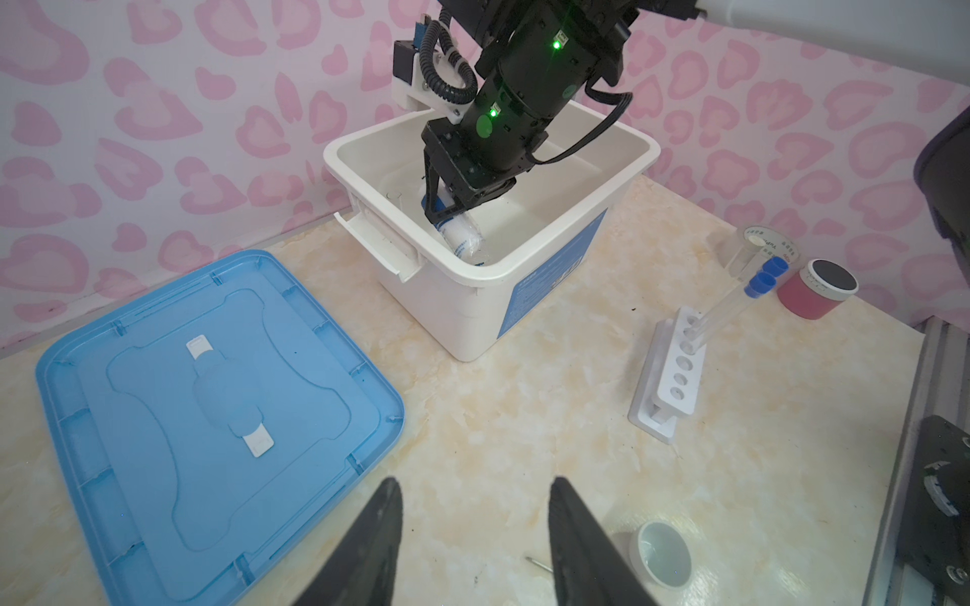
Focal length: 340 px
**Tell me whether the blue lid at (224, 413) needs to go down or up in the image to reach the white bin at (466, 301).
A) down
B) up**
B)

**Can you tell me which way the gripper should slide sideways to line up with the blue lid?
A) right
B) left**
B)

**Horizontal direction for moving the blue lid to the white bin at (466, 301)? (left/right)
A) right
B) left**
A)

**Would the gripper's fingertips pass the blue lid on a forward move of 360 millimetres?
A) No
B) Yes**
B)

